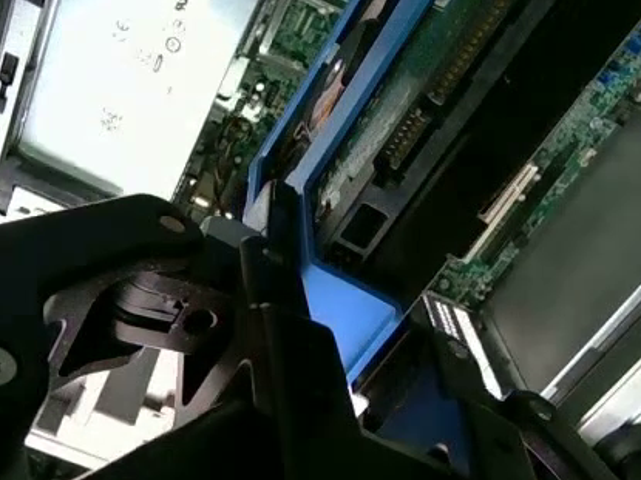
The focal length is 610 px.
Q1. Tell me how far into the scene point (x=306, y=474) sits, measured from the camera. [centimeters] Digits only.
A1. 7.0

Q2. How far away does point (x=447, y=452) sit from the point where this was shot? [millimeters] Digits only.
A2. 101

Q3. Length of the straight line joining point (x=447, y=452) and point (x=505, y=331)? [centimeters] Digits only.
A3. 35.9

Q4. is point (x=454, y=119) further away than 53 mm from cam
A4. Yep

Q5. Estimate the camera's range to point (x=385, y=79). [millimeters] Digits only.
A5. 150

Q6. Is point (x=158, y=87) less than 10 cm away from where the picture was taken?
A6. Nope

